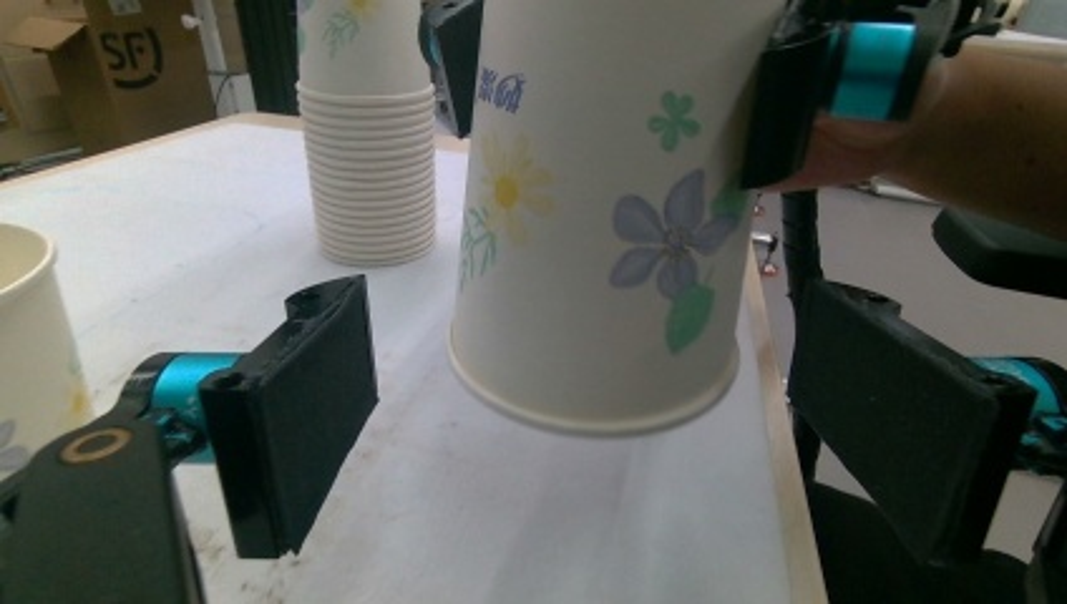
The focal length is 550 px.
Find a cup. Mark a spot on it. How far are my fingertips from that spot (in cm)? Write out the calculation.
Where the fingertips would meet: pixel (580, 337), depth ~ 11.4 cm
Cup: pixel (605, 252), depth ~ 9.6 cm
Forward = object depth - fingertip depth = 9.6 - 11.4 = -1.8 cm
Right of the fingertips ~ 0.3 cm
Down from the fingertips ~ -1.6 cm
Total distance = sqrt(forward**2 + right**2 + down**2) = sqrt((-1.8)**2 + 0.3**2 + (-1.6)**2) = 2.4 cm
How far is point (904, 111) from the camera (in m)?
0.091
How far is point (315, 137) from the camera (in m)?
0.287
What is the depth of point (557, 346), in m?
0.105
